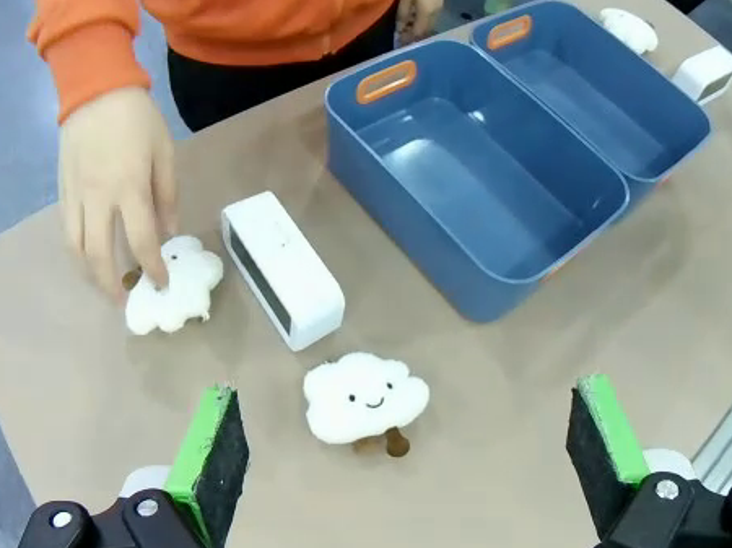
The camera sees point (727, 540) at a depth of 0.083 metres.
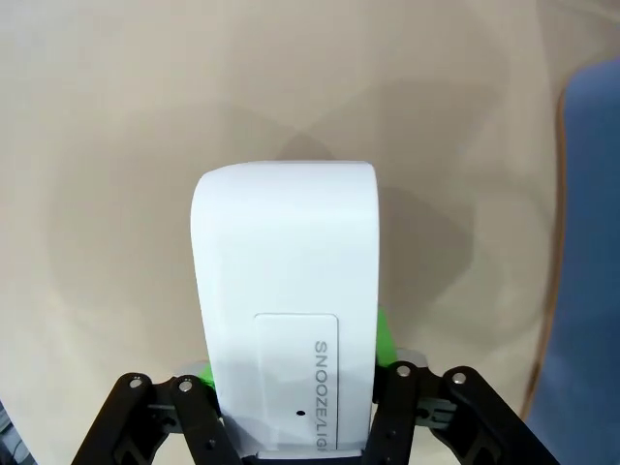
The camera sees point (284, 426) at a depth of 0.100 metres.
